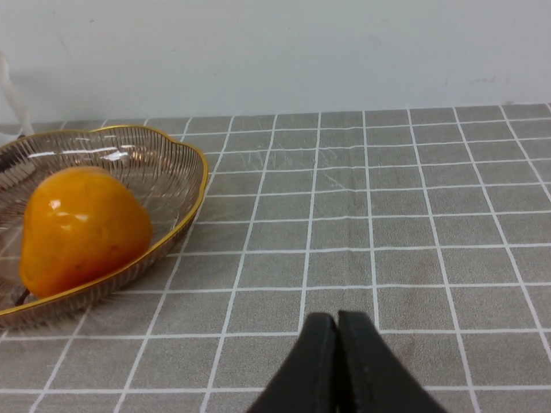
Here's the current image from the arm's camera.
Question: Give me the direct distance from point (298, 170) to point (527, 226). Measure in m. A rough figure will do. Digits only.
Answer: 0.21

Question: Between point (507, 314) and point (373, 246), what's closest to the camera?
Answer: point (507, 314)

Question: Which is closer: point (527, 226), point (298, 170)?
Answer: point (527, 226)

Question: Tell me the distance from the camera to point (543, 55). Measure in m. A rough figure will do. Digits only.
Answer: 0.52

Question: How far away does point (147, 381) sit from the point where this was shot (m)? A rough figure will do. Digits only.
Answer: 0.32

Question: Estimate depth: point (132, 339). Measure in m. A rough figure will do. Digits only.
Answer: 0.35

